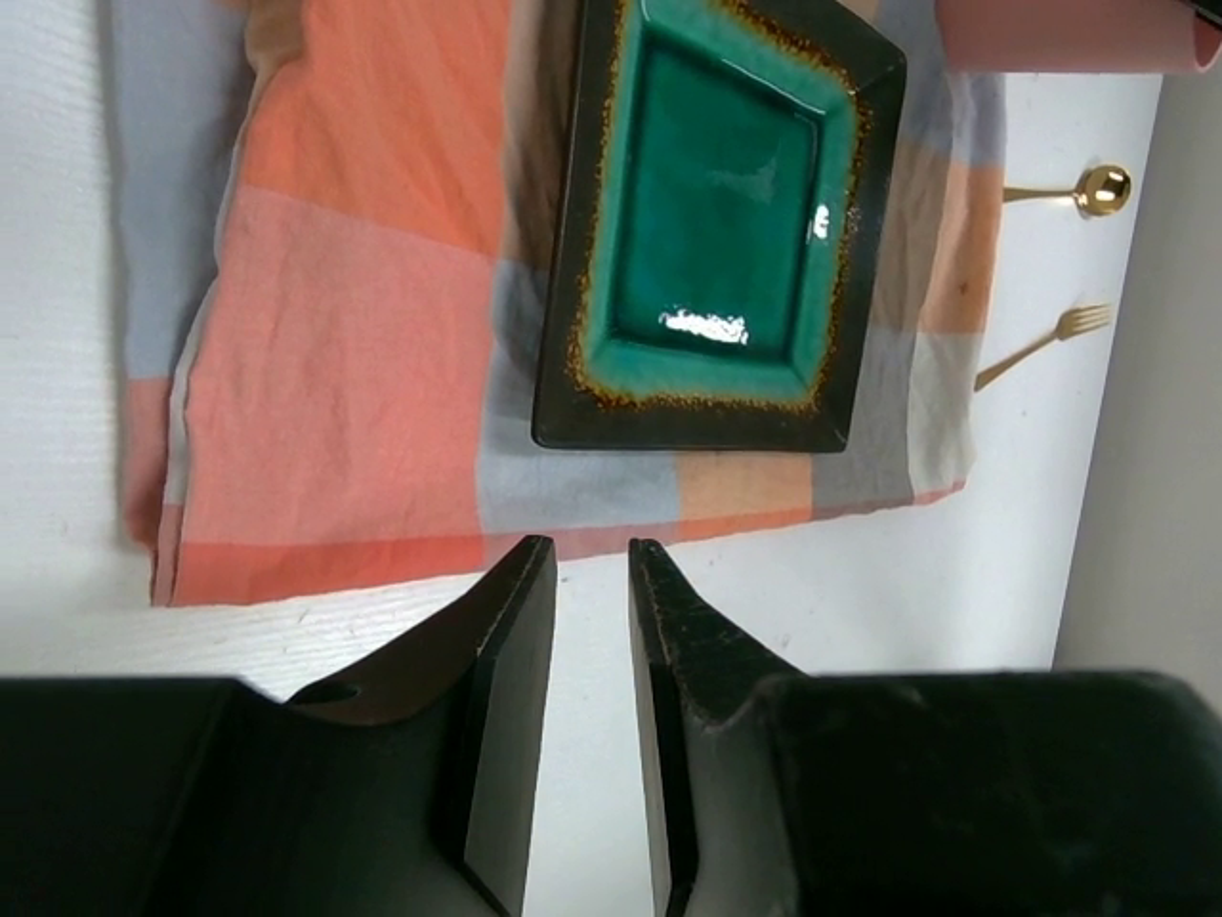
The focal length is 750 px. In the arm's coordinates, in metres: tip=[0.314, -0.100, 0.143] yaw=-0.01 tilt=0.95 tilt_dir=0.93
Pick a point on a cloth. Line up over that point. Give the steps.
Cloth: at (354, 449)
Going straight down, the gripper lands at: (353, 468)
Offset right in the picture ≈ 0.001 m
Offset up in the picture ≈ 0.006 m
Picture right, in the arm's axes = (cos(yaw), sin(yaw)) = (cos(-0.01), sin(-0.01)) = (1.000, -0.010)
Picture up, in the arm's axes = (-sin(yaw), cos(yaw)) = (0.010, 1.000)
Move = offset right * picture right + offset up * picture up = 0.001 * (1.000, -0.010) + 0.006 * (0.010, 1.000) = (0.001, 0.006) m
Target = tip + move = (0.314, -0.100) + (0.001, 0.006) = (0.315, -0.094) m
Length of the move = sqrt(0.001^2 + 0.006^2) = 0.006 m
Lined up to begin with (within 0.02 m)? 0.006 < 0.02, so yes
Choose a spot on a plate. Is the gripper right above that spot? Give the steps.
Plate: at (736, 123)
Going straight down, the gripper lands at: (353, 468)
Offset right in the picture ≈ 0.176 m
Offset up in the picture ≈ 0.135 m
Picture right, in the arm's axes = (cos(yaw), sin(yaw)) = (cos(-0.01), sin(-0.01)) = (1.000, -0.010)
Picture up, in the arm's axes = (-sin(yaw), cos(yaw)) = (0.010, 1.000)
Move = offset right * picture right + offset up * picture up = 0.176 * (1.000, -0.010) + 0.135 * (0.010, 1.000) = (0.177, 0.133) m
Target = tip + move = (0.314, -0.100) + (0.177, 0.133) = (0.491, 0.033) m
Length of the move = sqrt(0.177^2 + 0.133^2) = 0.221 m
Lined up (within 0.02 m)? 0.221 >= 0.02, so no
